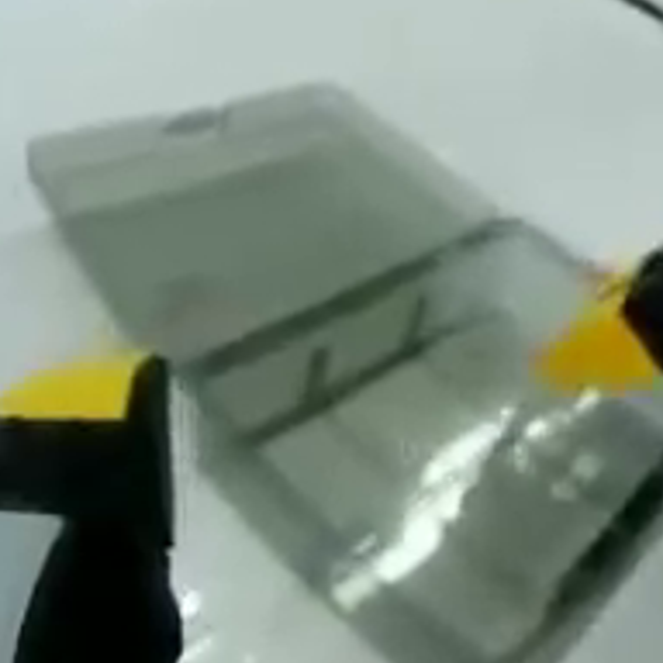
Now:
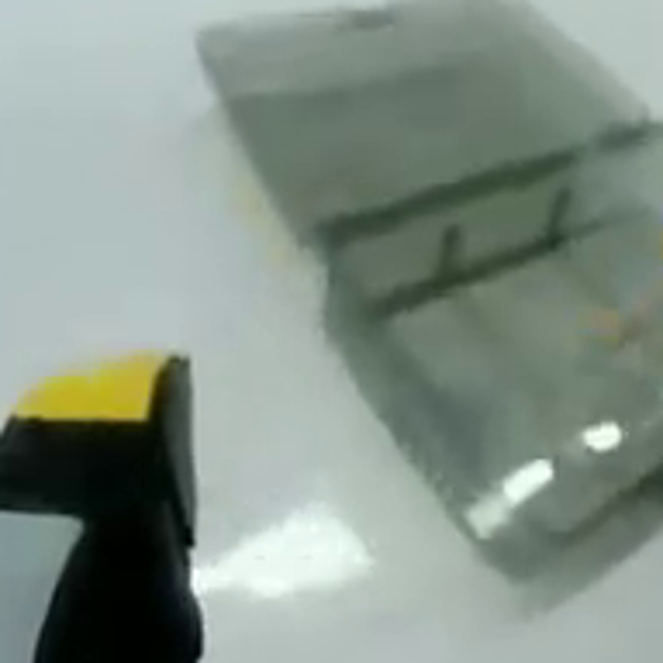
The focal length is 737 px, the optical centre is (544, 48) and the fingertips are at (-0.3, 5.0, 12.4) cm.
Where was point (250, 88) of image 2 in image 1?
[84, 203]
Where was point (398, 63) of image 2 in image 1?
[232, 167]
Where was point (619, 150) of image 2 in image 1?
[470, 250]
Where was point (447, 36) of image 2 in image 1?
[276, 137]
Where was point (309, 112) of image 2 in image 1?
[148, 225]
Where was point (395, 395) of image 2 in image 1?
[284, 527]
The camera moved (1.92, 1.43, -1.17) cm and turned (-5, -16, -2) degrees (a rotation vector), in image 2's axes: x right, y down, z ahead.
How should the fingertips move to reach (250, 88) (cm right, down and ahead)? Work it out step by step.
In image 1: (84, 203)
Lens distortion: too large to triangulate
Estimated depth ≈ 28.7 cm
Right of the camera ≈ -12.2 cm
Down from the camera ≈ 1.7 cm
From the fingertips = (right, down, depth) - fingertips = (-12.2, 1.7, 28.7) - (-0.3, 5.0, 12.4) = (-11.9, -3.3, 16.3) cm
Between the fingers? no
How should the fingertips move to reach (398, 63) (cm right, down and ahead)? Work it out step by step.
In image 1: (232, 167)
Lens distortion: too large to triangulate
Estimated depth ≈ 34.9 cm
Right of the camera = (x - centre x) · depth / focal length = (398 - 544) · 34.9 / 737 = -6.9 cm
Down from the camera = (y - centre y) · depth / focal length = (63 - 48) · 34.9 / 737 = 0.7 cm
From the fingertips = (right, down, depth) - fingertips = (-6.9, 0.7, 34.9) - (-0.3, 5.0, 12.4) = (-6.6, -4.3, 22.5) cm
Between the fingers? no
